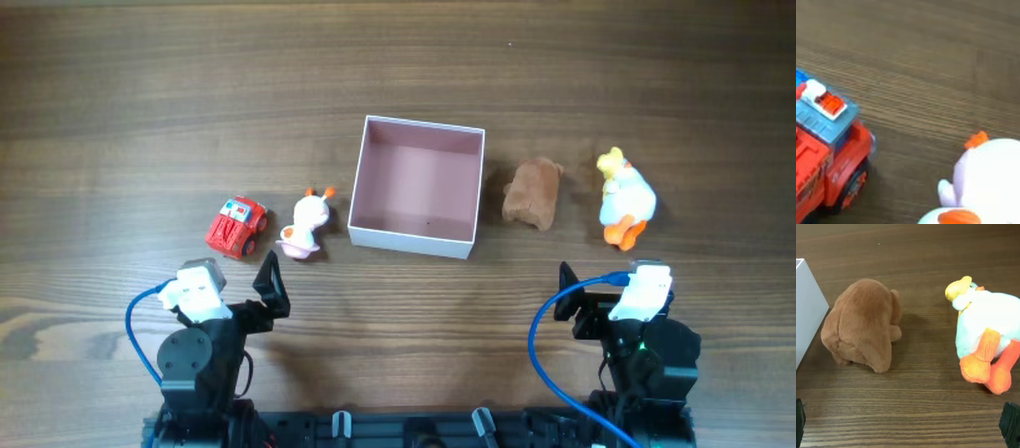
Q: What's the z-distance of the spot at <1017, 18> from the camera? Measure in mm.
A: 425 millimeters
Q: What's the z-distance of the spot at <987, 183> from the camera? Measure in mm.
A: 242 millimeters
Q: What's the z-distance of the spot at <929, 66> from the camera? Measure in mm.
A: 351 millimeters
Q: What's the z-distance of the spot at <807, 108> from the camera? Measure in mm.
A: 207 millimeters
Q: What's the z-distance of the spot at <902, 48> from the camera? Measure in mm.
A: 355 millimeters
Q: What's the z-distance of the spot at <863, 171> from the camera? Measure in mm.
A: 246 millimeters
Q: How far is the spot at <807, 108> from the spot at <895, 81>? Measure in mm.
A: 130 millimeters
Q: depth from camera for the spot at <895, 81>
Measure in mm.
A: 330 millimeters
